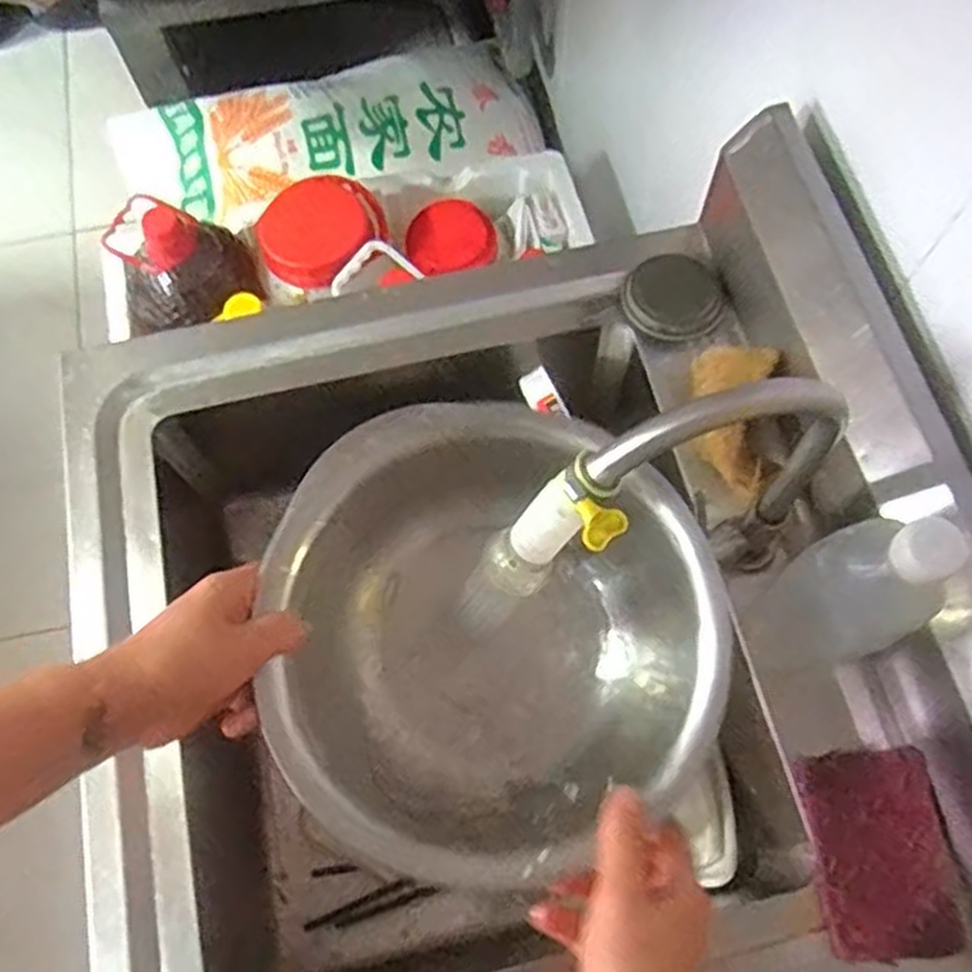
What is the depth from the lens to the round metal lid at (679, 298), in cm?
72.5
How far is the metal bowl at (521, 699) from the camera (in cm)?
54.0
